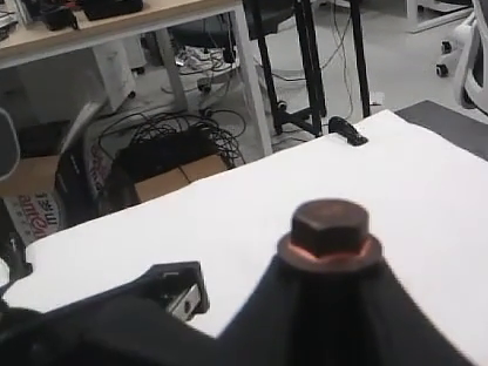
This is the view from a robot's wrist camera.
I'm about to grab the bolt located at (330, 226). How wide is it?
0.014m
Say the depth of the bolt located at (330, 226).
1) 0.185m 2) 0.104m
2)
